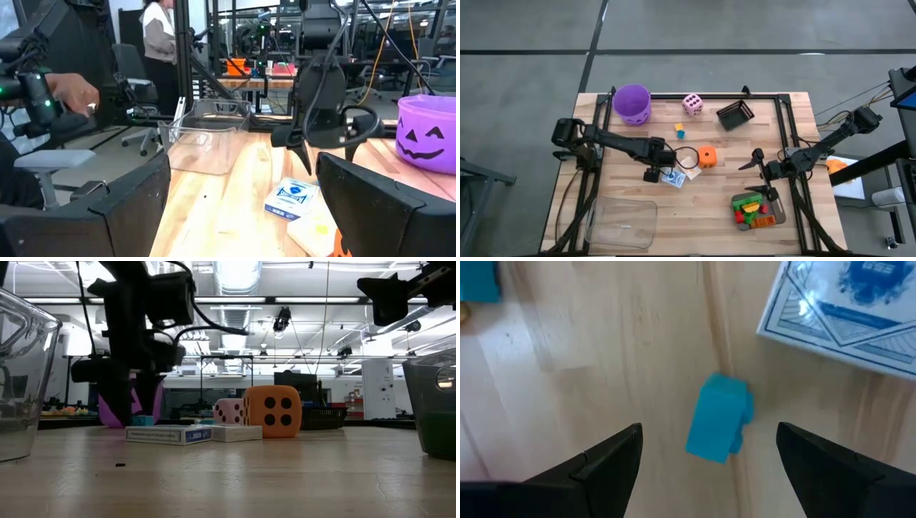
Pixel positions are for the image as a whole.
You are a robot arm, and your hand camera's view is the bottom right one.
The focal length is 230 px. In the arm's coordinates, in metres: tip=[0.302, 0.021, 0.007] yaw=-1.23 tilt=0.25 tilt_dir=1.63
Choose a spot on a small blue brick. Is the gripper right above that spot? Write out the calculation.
Small blue brick: at (718, 417)
Going straight down, the gripper lands at: (711, 432)
Error right in the picture ≈ 0.004 m
Error up in the picture ≈ 0.011 m
Picture right, in the arm's axes = (cos(yaw), sin(yaw)) = (cos(-1.23), sin(-1.23)) = (0.334, -0.942)
Picture up, in the arm's axes = (-sin(yaw), cos(yaw)) = (0.942, 0.334)
Move = error right * picture right + error up * picture up = 0.004 * (0.334, -0.942) + 0.011 * (0.942, 0.334) = (0.012, 0.000) m
Goal = tip + move = (0.302, 0.021) + (0.012, 0.000) = (0.314, 0.021) m
Distance to move = sqrt(0.012^2 + 0.000^2) = 0.012 m
Lined up (within 0.02 m)? 0.012 < 0.02, so yes
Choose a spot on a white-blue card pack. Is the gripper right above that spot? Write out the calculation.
White-blue card pack: at (846, 310)
Going straight down, the gripper lands at: (711, 432)
Error right in the picture ≈ 0.050 m
Error up in the picture ≈ 0.054 m
Picture right, in the arm's axes = (cos(yaw), sin(yaw)) = (cos(-1.23), sin(-1.23)) = (0.334, -0.942)
Picture up, in the arm's axes = (-sin(yaw), cos(yaw)) = (0.942, 0.334)
Move = error right * picture right + error up * picture up = 0.050 * (0.334, -0.942) + 0.054 * (0.942, 0.334) = (0.068, -0.029) m
Goal = tip + move = (0.302, 0.021) + (0.068, -0.029) = (0.370, -0.008) m
Distance to move = sqrt(0.068^2 + (-0.029)^2) = 0.074 m
Lined up (within 0.02 m)? 0.074 >= 0.02, so no
